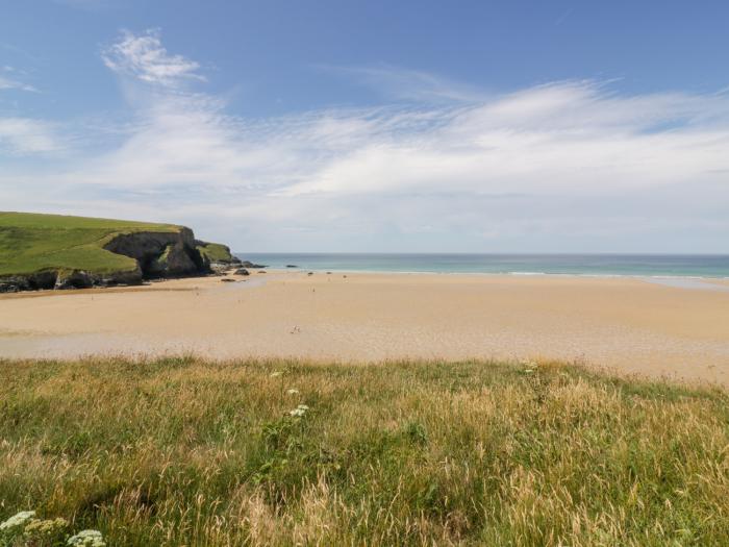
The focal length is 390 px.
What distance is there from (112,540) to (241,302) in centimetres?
3156

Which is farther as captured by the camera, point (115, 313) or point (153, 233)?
point (153, 233)

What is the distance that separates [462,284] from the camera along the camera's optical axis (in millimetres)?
52969

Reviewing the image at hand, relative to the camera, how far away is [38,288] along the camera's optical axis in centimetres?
4253

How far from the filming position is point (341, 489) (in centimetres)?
373

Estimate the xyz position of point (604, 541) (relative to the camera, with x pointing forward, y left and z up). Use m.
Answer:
(2.59, -1.60, -1.78)

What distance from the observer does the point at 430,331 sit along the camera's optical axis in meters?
21.4

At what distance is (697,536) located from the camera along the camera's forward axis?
2.77 meters

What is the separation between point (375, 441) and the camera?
4.92 m

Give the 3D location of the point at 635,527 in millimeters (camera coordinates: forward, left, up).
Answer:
(2777, -1938, -1815)

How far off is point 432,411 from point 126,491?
4079 millimetres

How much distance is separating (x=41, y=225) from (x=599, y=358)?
79752 millimetres

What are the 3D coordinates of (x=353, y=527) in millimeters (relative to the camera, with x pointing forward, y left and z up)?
(2875, 81, -1879)

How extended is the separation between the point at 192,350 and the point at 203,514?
1420 cm

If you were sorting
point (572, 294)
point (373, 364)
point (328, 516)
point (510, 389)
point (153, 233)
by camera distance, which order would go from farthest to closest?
point (153, 233) → point (572, 294) → point (373, 364) → point (510, 389) → point (328, 516)

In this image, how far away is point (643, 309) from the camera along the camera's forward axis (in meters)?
29.3

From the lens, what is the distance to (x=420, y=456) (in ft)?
14.3

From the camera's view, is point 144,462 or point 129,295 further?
point 129,295

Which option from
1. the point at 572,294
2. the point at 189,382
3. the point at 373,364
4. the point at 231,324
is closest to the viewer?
the point at 189,382

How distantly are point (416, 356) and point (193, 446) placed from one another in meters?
11.7

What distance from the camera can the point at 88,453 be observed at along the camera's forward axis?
14.4 ft

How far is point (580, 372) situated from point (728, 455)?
8765 mm

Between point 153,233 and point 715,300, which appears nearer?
point 715,300
